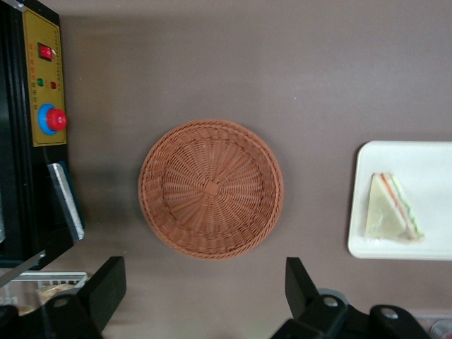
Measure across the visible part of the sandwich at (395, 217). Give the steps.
Real span: about 13.5 cm
Opposite edges: (393, 241), (399, 183)
Apparent span = sqrt((399 - 393)^2 + (241 - 183)^2) = 58 px
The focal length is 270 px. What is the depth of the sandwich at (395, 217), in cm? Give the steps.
Depth = focal length * real span / apparent span = 270 * 13.5 / 58 = 62.8 cm
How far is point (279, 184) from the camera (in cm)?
54.2
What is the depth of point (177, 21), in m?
0.54
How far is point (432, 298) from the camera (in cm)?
64.6
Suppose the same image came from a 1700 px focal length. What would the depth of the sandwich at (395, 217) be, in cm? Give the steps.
Depth = focal length * real span / apparent span = 1700 * 13.5 / 58 = 395.7 cm
